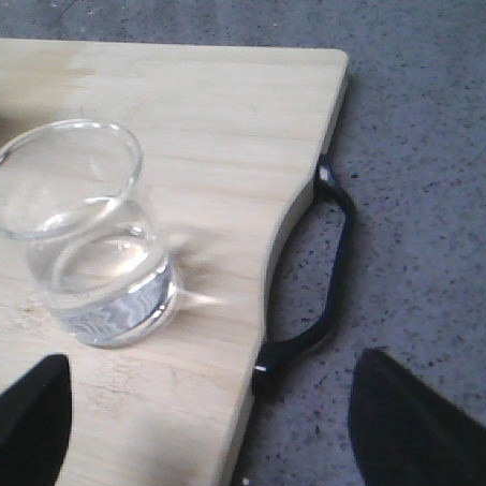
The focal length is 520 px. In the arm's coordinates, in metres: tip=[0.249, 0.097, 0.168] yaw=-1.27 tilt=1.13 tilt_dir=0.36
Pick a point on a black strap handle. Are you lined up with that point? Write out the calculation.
Black strap handle: at (275, 354)
Where the gripper would land if it went straight down: (242, 468)
Offset right in the image ≈ 0.012 m
Offset up in the image ≈ 0.032 m
Image right, in the arm's axes = (cos(yaw), sin(yaw)) = (cos(-1.27), sin(-1.27)) = (0.296, -0.955)
Image up, in the arm's axes = (-sin(yaw), cos(yaw)) = (0.955, 0.296)
Move = offset right * image right + offset up * image up = 0.012 * (0.296, -0.955) + 0.032 * (0.955, 0.296) = (0.034, -0.002) m
New position = tip + move = (0.249, 0.097) + (0.034, -0.002) = (0.283, 0.095) m
Length of the move = sqrt(0.034^2 + (-0.002)^2) = 0.034 m
Lined up (within 0.02 m)? 0.034 >= 0.02, so no
